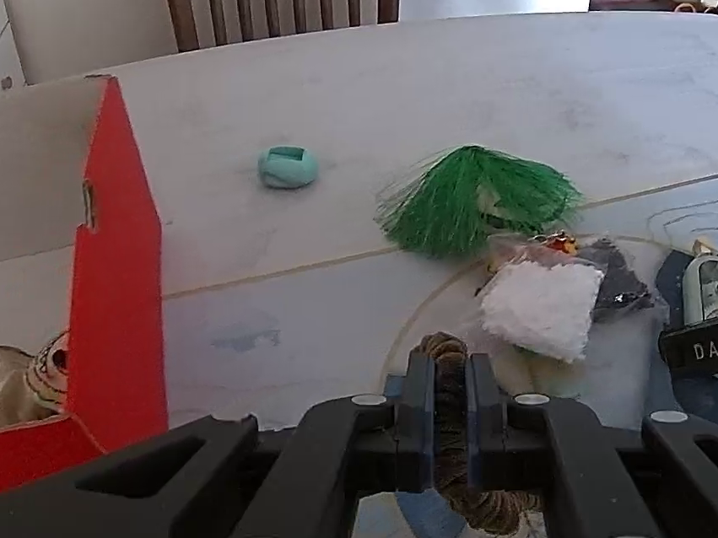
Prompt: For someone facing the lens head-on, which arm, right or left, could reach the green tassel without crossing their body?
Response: Left

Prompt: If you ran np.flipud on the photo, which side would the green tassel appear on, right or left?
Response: Right

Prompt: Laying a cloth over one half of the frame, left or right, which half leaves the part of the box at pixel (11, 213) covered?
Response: Left

